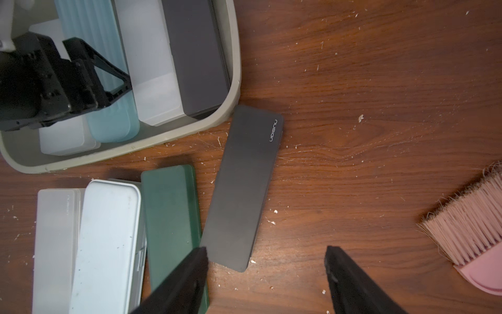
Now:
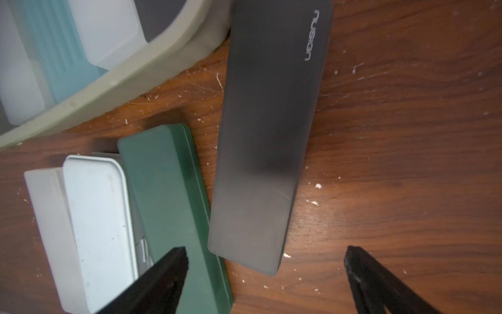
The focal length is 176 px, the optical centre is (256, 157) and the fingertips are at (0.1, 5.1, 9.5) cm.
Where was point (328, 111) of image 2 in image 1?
[282, 167]
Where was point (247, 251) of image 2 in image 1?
[227, 254]
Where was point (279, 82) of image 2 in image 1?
[255, 150]
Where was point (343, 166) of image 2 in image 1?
[290, 199]
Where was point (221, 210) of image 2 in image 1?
[213, 225]
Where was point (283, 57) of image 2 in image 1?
[258, 138]
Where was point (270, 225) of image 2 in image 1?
[244, 235]
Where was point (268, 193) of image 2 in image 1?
[244, 214]
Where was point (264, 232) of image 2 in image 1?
[239, 240]
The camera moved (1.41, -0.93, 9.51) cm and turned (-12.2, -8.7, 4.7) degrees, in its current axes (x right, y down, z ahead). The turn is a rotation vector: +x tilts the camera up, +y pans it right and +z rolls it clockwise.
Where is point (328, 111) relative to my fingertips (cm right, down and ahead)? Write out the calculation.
Same point in image 1: (282, 167)
Lens distortion: small
Corrected for the turn = (282, 167) rotated by (12.2, 8.7, -4.7) degrees = (310, 126)
Disparity in x = 310 − 328 = -18 px
Pixels from centre = 310 − 256 = 54 px
Depth = (focal length × move right − pixels from centre × move ahead) ÷ disparity = (176 × 1.41 − 54 × 9.51) ÷ (-18) = (248.16 − 513.54) ÷ (-18) = -265.38 ÷ (-18) = 14.7 cm
Right of the camera ≈ 6.0 cm
Down from the camera ≈ -3.6 cm
Offset = (right, down, depth) − fingertips = (6.0, -3.6, 14.7) − (0.1, 5.1, 9.5) = (5.9, -8.7, 5.2) cm
Between the fingers? no
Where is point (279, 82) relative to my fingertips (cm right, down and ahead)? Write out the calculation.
Same point in image 1: (255, 150)
Lens distortion: small, but non-square pixels can throw off triangulation
Estimated depth ≈ 12.5 cm
Right of the camera ≈ 1.6 cm
Down from the camera ≈ -5.0 cm
Offset = (right, down, depth) − fingertips = (1.6, -5.0, 12.5) − (0.1, 5.1, 9.5) = (1.5, -10.1, 3.0) cm
Between the fingers? no
